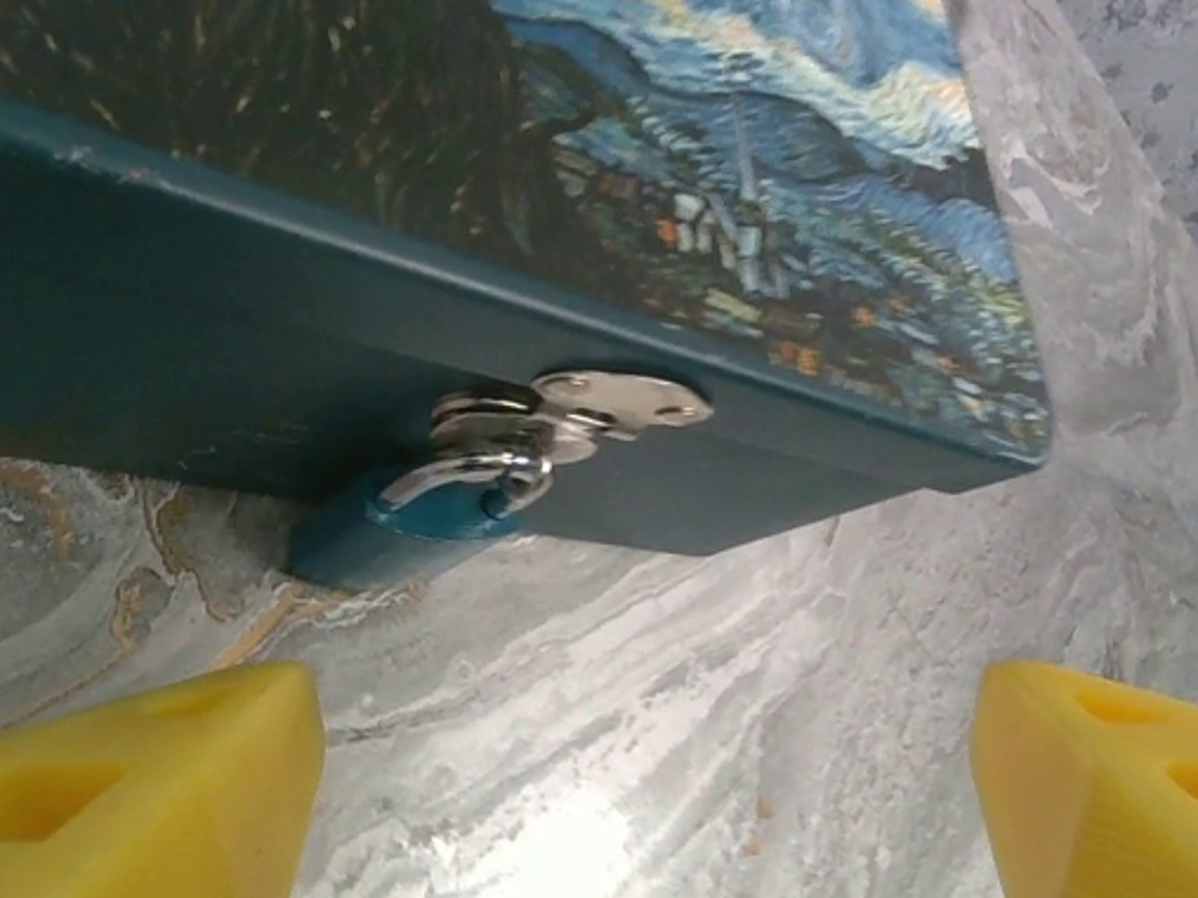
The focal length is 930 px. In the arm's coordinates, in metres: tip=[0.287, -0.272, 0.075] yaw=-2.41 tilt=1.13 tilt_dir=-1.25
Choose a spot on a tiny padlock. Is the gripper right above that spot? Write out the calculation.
Tiny padlock: pixel (484, 474)
Where the gripper would land: (374, 771)
Error right in the image ≈ -0.008 m (measured parallel to the ground, though from here the point appears right of the landing spot)
Error up in the image ≈ 0.031 m
Image right, in the arm's axes = (cos(yaw), sin(yaw)) = (cos(-2.41), sin(-2.41)) = (-0.744, -0.668)
Image up, in the arm's axes = (-sin(yaw), cos(yaw)) = (0.668, -0.744)
Move = error right × image right + error up × image up = -0.008 × (-0.744, -0.668) + 0.031 × (0.668, -0.744) = (0.027, -0.018) m
Target = tip + move = (0.287, -0.272) + (0.027, -0.018) = (0.314, -0.290) m
Length of the move = √(0.027² + (-0.018)²) = 0.032 m
Lined up (within 0.02 m)? 0.032 ≥ 0.02, so no
